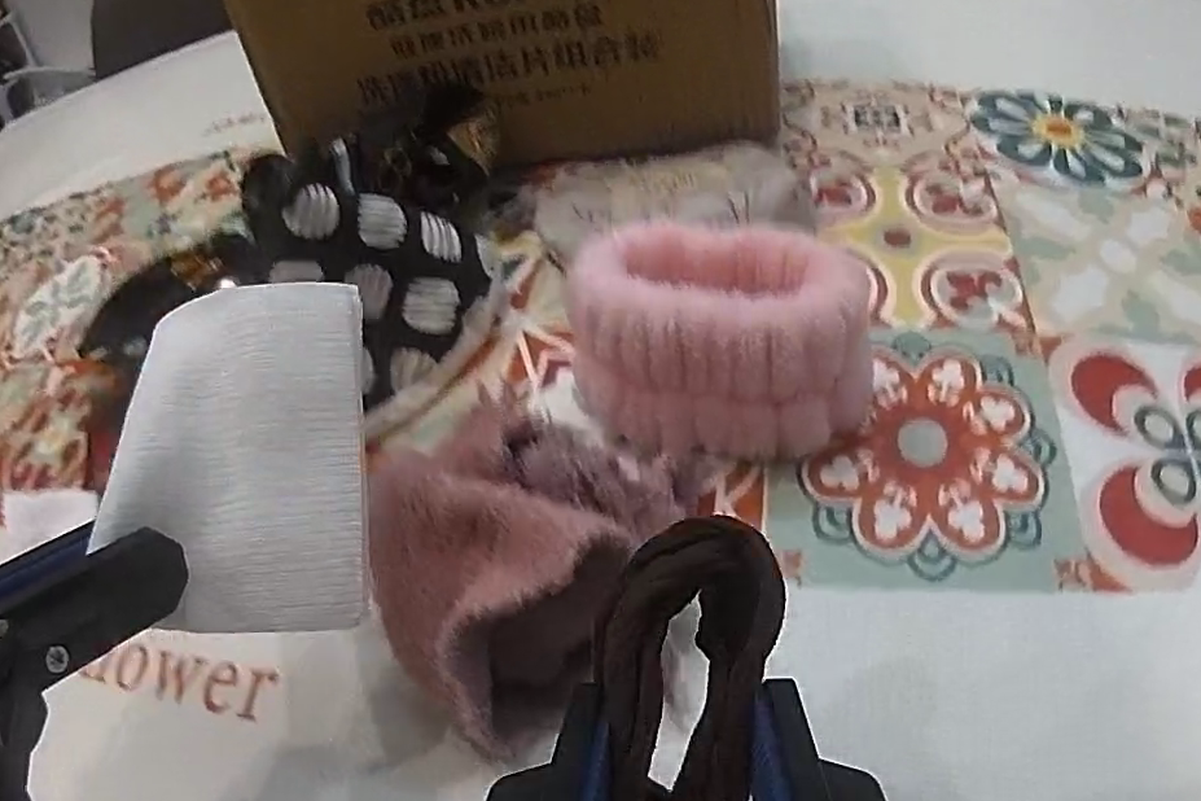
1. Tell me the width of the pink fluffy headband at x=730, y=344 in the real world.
Approx. 8.1 cm
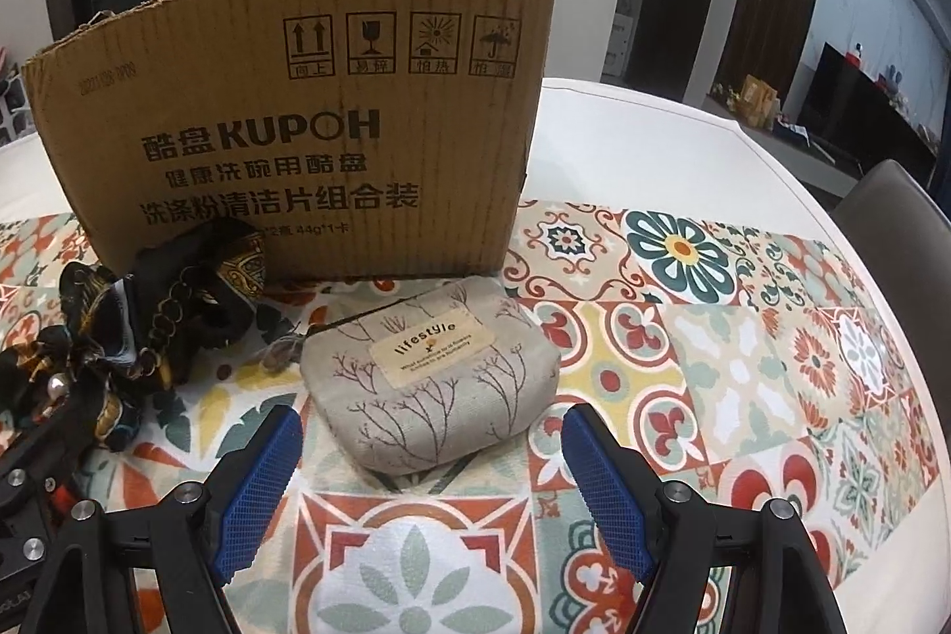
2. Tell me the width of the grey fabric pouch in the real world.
Approx. 9.2 cm
